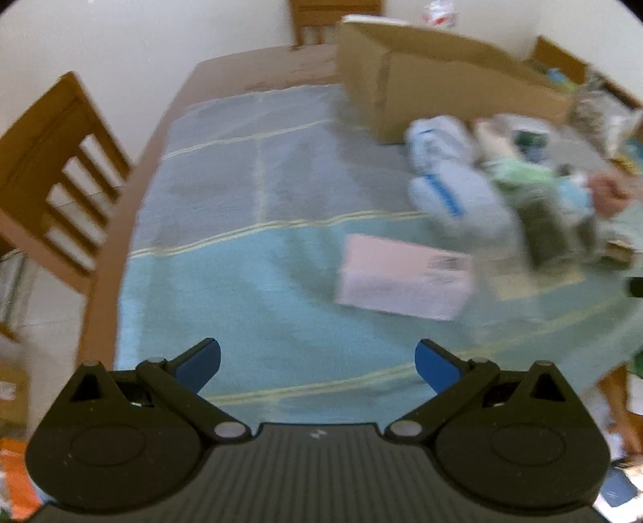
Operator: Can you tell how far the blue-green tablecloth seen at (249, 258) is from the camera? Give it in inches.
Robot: 8.7in
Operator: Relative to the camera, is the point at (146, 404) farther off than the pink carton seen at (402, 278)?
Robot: no
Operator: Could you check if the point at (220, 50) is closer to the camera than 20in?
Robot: no
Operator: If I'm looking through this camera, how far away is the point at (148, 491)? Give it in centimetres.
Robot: 3.6cm
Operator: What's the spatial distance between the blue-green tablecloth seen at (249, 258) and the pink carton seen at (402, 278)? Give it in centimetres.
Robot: 11.4cm
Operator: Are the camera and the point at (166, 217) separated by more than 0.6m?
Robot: no
